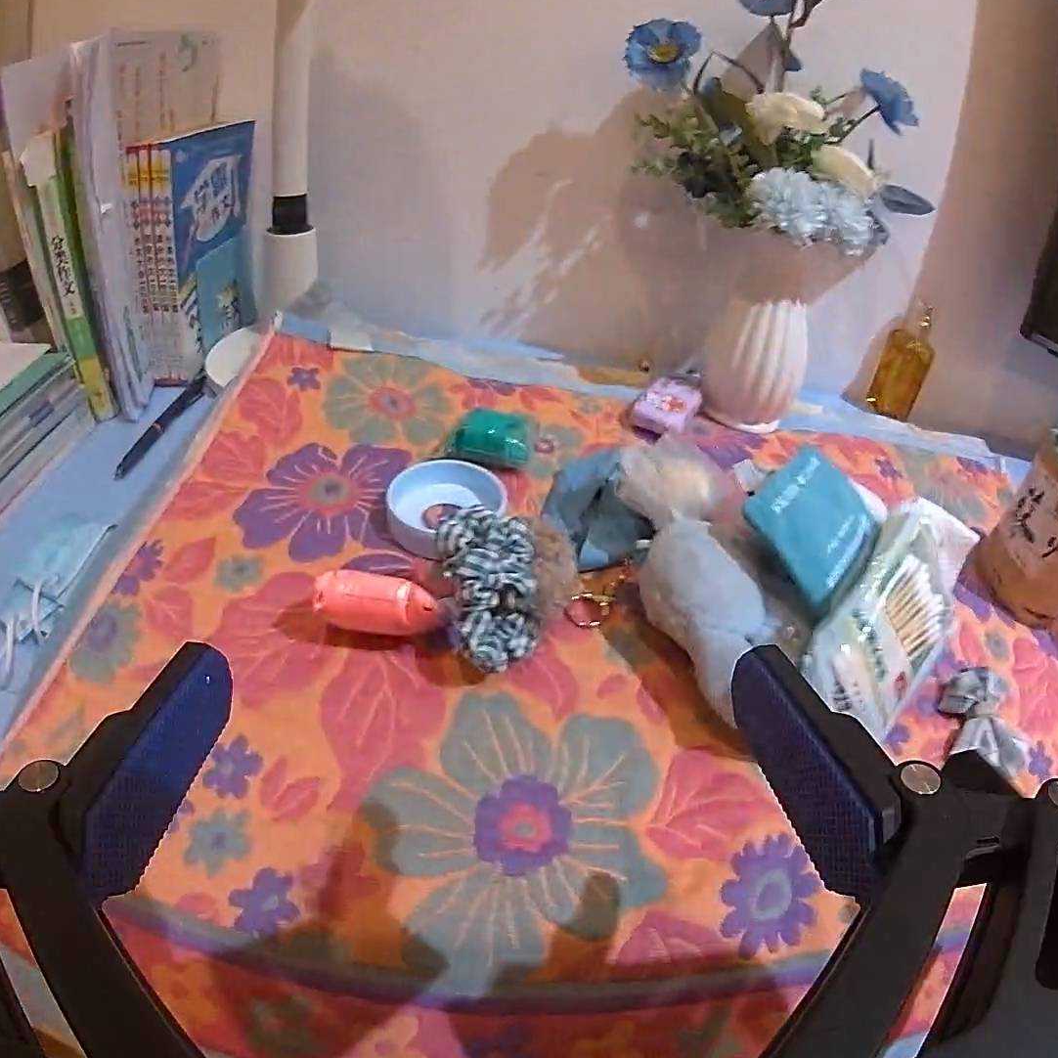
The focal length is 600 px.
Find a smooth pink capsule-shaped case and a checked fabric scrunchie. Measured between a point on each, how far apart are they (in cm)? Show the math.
Smooth pink capsule-shaped case: at (374, 602), depth ≈ 25.1 cm
Checked fabric scrunchie: at (492, 581), depth ≈ 24.8 cm
Offset across the image ≈ 5.1 cm
Depth offset = 25.1 − 24.8 = 0.3 cm
Straight-line distance = √(offset across the image² + depth offset²) = √(5.1² + 0.3²) = 5.1 cm
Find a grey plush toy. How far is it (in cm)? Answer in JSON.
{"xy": [710, 595], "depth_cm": 25.6}
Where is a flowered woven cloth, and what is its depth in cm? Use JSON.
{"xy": [329, 762], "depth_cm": 22.3}
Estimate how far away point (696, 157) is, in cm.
41.1
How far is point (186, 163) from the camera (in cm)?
37.3
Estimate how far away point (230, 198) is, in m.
0.47
